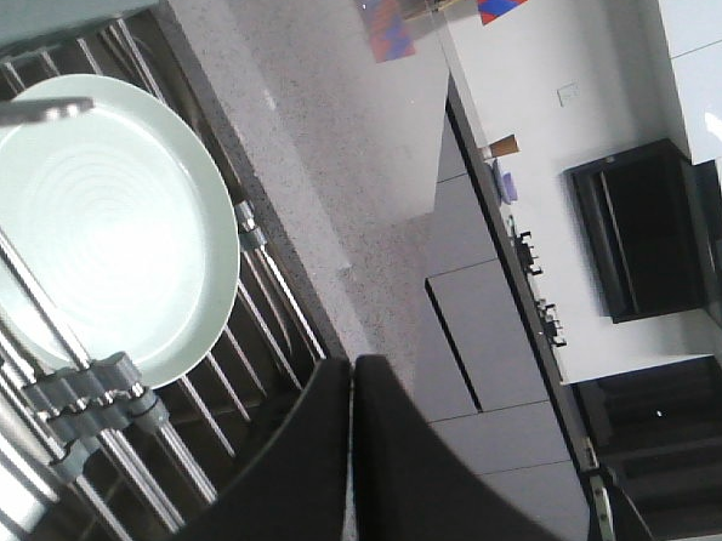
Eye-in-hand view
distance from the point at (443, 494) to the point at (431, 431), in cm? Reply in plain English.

Somewhere around 1.7 centimetres.

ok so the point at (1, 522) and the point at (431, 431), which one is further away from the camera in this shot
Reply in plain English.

It would be the point at (1, 522).

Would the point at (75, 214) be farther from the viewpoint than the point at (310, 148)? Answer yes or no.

No

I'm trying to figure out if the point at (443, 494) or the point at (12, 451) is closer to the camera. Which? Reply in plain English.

Should be the point at (443, 494).

